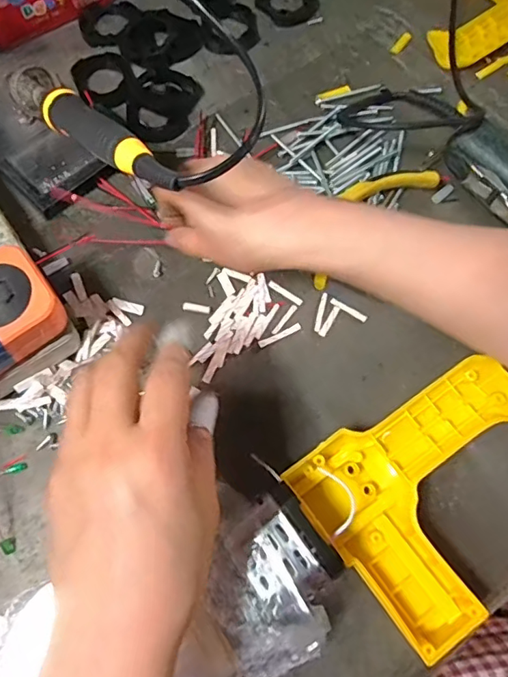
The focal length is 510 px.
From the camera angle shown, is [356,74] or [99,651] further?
[356,74]

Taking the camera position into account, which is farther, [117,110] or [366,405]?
[117,110]

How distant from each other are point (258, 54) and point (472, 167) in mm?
221

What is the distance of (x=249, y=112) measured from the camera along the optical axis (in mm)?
433

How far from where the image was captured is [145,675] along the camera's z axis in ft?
0.617

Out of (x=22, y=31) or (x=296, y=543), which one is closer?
(x=296, y=543)

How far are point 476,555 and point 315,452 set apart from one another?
4.52 inches

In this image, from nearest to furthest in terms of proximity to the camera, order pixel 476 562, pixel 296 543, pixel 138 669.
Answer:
pixel 138 669 → pixel 296 543 → pixel 476 562

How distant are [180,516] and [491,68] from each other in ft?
1.561

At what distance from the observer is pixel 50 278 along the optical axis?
36.5 centimetres

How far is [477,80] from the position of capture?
0.462 metres

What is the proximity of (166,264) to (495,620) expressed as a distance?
0.355 metres

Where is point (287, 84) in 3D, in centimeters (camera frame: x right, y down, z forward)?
(2.9, -23.1, 44.8)

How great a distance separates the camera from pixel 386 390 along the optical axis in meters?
0.356

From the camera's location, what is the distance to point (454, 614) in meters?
0.300

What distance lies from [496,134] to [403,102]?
89 mm

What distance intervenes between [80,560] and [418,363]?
254 millimetres

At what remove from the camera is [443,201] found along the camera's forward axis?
1.360 feet

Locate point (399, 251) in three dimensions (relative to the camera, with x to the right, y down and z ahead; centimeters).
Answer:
(7.0, -4.3, 24.9)

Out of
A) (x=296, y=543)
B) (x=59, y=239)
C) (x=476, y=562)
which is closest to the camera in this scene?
(x=296, y=543)

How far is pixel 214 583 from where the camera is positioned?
26.6 cm

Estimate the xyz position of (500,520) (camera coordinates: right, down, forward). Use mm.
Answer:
(151, 111, 334)

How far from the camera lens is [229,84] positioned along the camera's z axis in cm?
44.6
